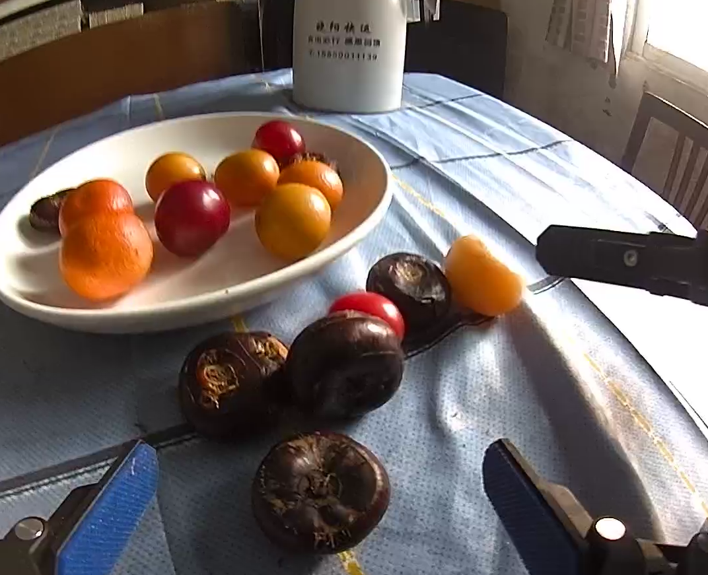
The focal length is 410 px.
At what distance from the camera does the surface at (411,108) appear? Answer in a sentence.
The surface at (411,108) sits 49.7 cm from the camera.
what is the distance from camera to the surface at (341,405) minus the distance to the surface at (115,489)
Answer in a sentence.
Compared with the surface at (115,489), the surface at (341,405) is farther from the lens by 5.2 cm.
Of the two, the surface at (394,117) and the surface at (212,570), which one is farther back? Answer in a sentence.
Of the surface at (394,117) and the surface at (212,570), the more remote from the camera is the surface at (394,117).
Does the camera see the surface at (171,525) at a greater distance than the surface at (61,169)?
nope
Taking depth into account, what's the distance between the surface at (341,405) and the surface at (61,169)? Answer in a sentence.
In the real scene, the surface at (341,405) and the surface at (61,169) are separated by 28.1 cm, point to point.
